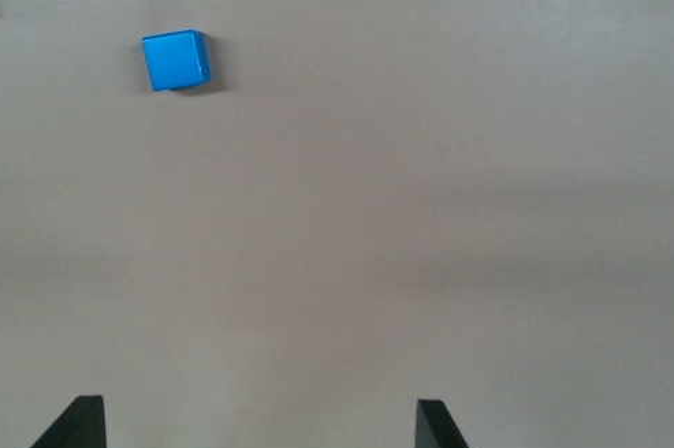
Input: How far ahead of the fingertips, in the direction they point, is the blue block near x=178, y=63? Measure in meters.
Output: ~0.353 m
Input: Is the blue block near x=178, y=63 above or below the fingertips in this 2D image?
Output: above
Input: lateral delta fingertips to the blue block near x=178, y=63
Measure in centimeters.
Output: 10.1 cm left
